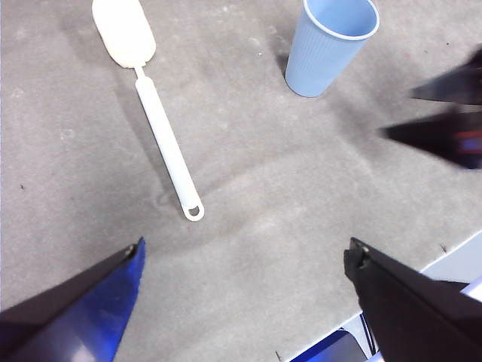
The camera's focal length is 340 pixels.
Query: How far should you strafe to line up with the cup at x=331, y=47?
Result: Right 8.4 centimeters.
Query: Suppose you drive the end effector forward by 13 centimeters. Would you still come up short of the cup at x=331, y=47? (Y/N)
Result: Y.
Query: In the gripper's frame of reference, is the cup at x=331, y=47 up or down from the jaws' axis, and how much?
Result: Up 7.7 centimeters.
